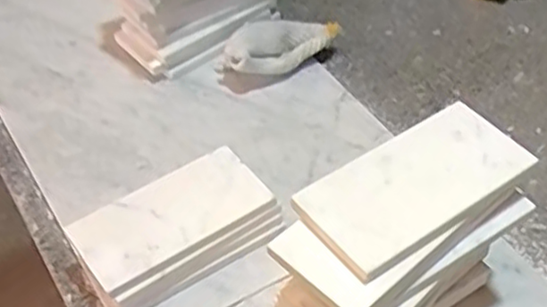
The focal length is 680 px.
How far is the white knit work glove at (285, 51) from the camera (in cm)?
70.3
